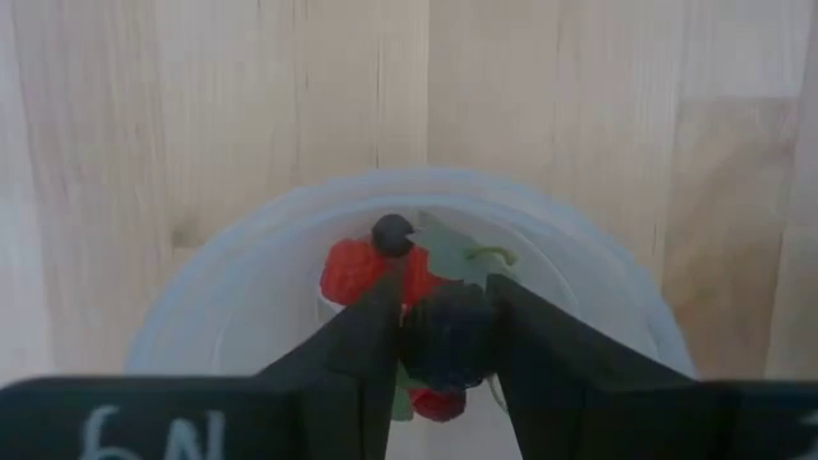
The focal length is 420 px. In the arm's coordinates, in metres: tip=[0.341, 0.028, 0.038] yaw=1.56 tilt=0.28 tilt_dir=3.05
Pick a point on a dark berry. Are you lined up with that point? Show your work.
Dark berry: at (447, 341)
Where the gripper would land: (449, 299)
Gap right in the picture ≈ -0.003 m
Gap up in the picture ≈ -0.004 m
Picture right, in the arm's axes = (cos(yaw), sin(yaw)) = (cos(1.56), sin(1.56)) = (0.011, 1.000)
Picture up, in the arm's axes = (-sin(yaw), cos(yaw)) = (-1.000, 0.011)
Move = gap right × picture right + gap up × picture up = -0.003 × (0.011, 1.000) + (-0.004) × (-1.000, 0.011) = (0.004, -0.003) m
New position = tip + move = (0.341, 0.028) + (0.004, -0.003) = (0.345, 0.025) m
Length of the move = √(0.004² + (-0.003)²) = 0.005 m
Lined up (within 0.02 m)? 0.005 < 0.02, so yes
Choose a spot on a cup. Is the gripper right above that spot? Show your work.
Cup: at (231, 300)
Where the gripper would land: (449, 299)
Gap right in the picture ≈ -0.076 m
Gap up in the picture ≈ -0.013 m
Picture right, in the arm's axes = (cos(yaw), sin(yaw)) = (cos(1.56), sin(1.56)) = (0.011, 1.000)
Picture up, in the arm's axes = (-sin(yaw), cos(yaw)) = (-1.000, 0.011)
Move = gap right × picture right + gap up × picture up = -0.076 × (0.011, 1.000) + (-0.013) × (-1.000, 0.011) = (0.012, -0.076) m
New position = tip + move = (0.341, 0.028) + (0.012, -0.076) = (0.353, -0.048) m
Length of the move = √(0.012² + (-0.076)²) = 0.077 m
Lined up (within 0.02 m)? 0.077 ≥ 0.02, so no
